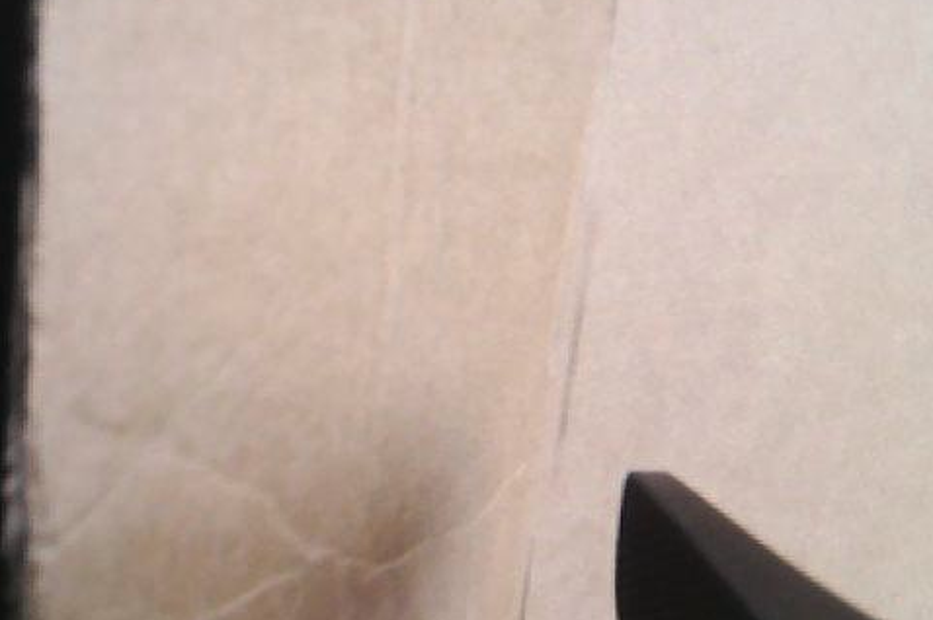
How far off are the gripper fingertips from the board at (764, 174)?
108 millimetres

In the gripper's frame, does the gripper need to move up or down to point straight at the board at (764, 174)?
up

